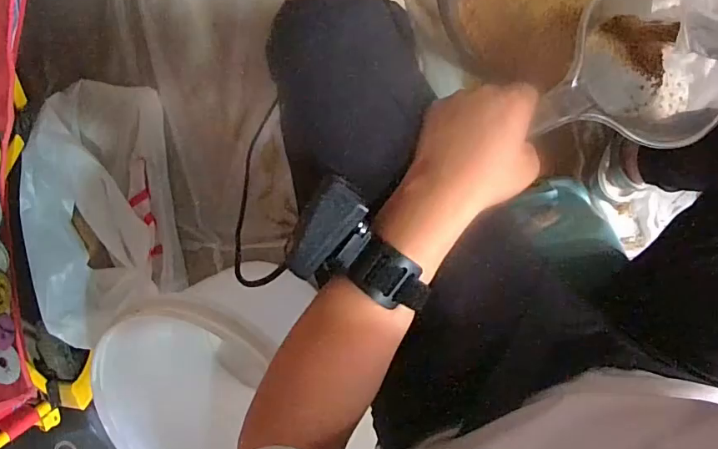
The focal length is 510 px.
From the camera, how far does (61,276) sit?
75.4 cm

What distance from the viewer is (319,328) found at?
1.082 feet

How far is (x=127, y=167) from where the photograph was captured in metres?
0.797

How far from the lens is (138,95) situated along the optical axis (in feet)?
2.650

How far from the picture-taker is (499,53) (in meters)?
0.791

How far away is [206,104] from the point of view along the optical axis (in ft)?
2.936

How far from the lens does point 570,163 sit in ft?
2.604

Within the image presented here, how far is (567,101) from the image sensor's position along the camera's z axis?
383 mm

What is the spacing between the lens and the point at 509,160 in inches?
13.60

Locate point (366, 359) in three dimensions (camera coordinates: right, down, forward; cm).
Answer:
(0.1, 9.1, 33.7)
